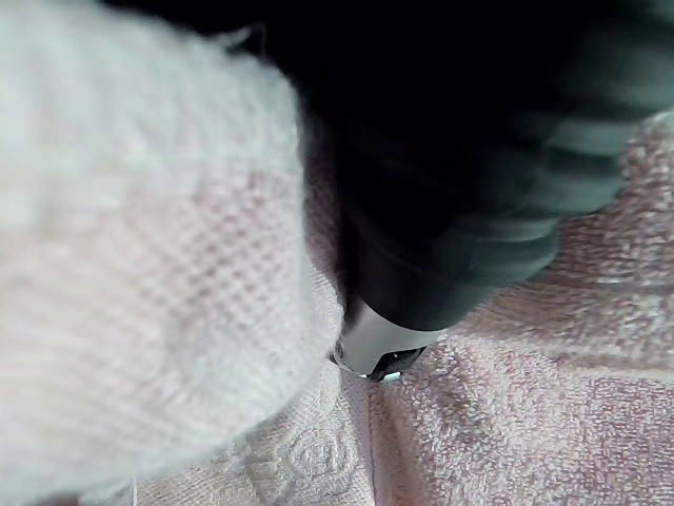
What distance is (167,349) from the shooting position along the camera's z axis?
60mm

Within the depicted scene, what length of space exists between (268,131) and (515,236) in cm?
5.5

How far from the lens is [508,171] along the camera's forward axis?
56 millimetres

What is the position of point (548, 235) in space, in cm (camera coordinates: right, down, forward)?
(4.2, -0.6, 6.7)

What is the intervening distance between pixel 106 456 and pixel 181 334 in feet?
0.091

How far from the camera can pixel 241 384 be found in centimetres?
7.3

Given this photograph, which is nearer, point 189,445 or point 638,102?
point 638,102

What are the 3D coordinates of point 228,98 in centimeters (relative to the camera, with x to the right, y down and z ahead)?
(-2.2, -3.1, 5.9)

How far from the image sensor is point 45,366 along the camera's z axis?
1.92 inches

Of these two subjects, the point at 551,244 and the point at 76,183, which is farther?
the point at 551,244

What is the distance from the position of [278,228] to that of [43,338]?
4.2 centimetres

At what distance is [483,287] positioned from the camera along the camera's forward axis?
0.072 metres

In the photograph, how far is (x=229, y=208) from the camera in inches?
2.40

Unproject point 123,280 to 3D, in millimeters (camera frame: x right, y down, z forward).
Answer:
(-38, 3, 53)

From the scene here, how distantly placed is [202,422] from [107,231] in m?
0.045

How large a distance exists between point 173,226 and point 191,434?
46mm

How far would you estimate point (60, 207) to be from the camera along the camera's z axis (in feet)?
0.151

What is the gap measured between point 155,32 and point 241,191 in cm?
2.8

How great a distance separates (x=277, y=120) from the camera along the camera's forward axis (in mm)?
67

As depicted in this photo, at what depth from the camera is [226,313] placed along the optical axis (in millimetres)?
66
